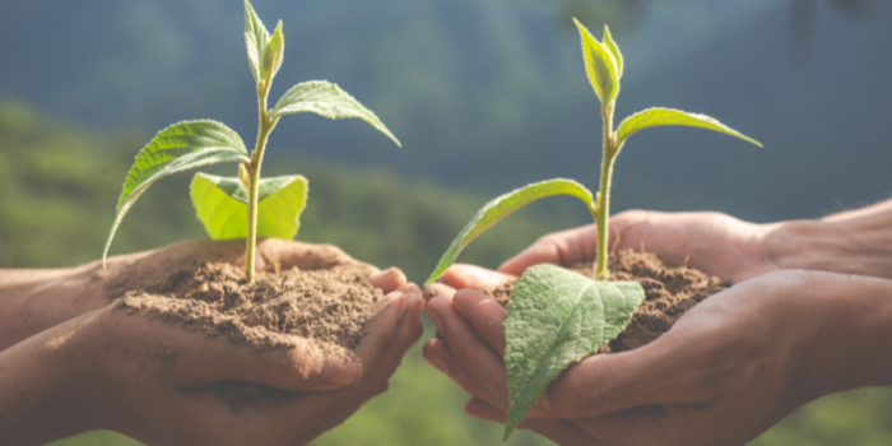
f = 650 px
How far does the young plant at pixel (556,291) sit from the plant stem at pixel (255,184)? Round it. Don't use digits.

Six inches.

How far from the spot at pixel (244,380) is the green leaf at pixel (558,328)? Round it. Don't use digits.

Six inches.

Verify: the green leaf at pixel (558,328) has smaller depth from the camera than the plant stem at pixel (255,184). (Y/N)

Y.

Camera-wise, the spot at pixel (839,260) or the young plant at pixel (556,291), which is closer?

The young plant at pixel (556,291).

